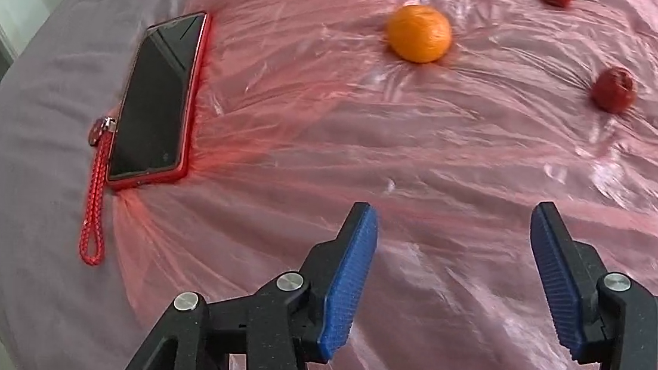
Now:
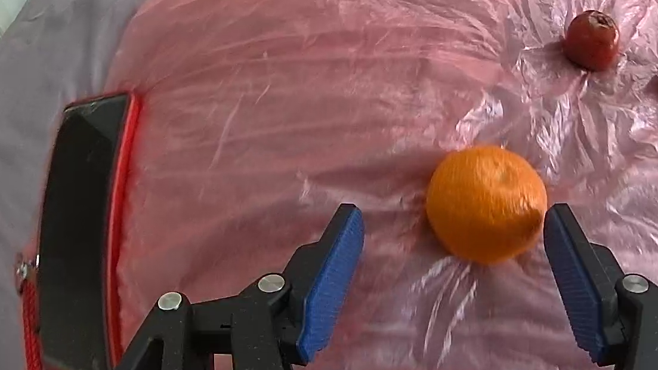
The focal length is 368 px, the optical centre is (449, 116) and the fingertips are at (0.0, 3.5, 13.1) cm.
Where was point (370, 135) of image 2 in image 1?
[358, 9]
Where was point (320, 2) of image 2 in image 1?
out of view
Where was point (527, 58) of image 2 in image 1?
out of view
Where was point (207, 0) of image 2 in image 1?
out of view
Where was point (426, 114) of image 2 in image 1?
[388, 1]
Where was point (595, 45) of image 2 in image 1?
out of view
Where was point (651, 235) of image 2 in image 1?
[522, 56]
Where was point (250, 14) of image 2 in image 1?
out of view
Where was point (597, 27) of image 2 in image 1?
out of view
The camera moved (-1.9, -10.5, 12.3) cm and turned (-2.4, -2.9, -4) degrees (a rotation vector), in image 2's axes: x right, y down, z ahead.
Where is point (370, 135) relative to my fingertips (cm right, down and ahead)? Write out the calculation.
Match in image 1: (358, 9)
Lens distortion: too large to triangulate
Estimated depth ≈ 14.4 cm
Right of the camera = (x - centre x) · depth / focal length = (370 - 449) · 14.4 / 368 = -3.1 cm
Down from the camera = (y - centre y) · depth / focal length = (135 - 116) · 14.4 / 368 = 0.7 cm
Offset = (right, down, depth) - fingertips = (-3.1, 0.7, 14.4) - (0.0, 3.5, 13.1) = (-3.1, -2.8, 1.3) cm
Would closing now pinch that exact spot? no
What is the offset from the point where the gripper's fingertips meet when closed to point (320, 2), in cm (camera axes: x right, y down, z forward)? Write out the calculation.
Match in image 1: out of view, so can't triangulate
Estimated depth ≈ 17.2 cm
Right of the camera ≈ -6.6 cm
Down from the camera ≈ -5.8 cm
Offset = (right, down, depth) - fingertips = (-6.6, -5.8, 17.2) - (0.0, 3.5, 13.1) = (-6.6, -9.3, 4.1) cm
Would closing now pinch that exact spot? no
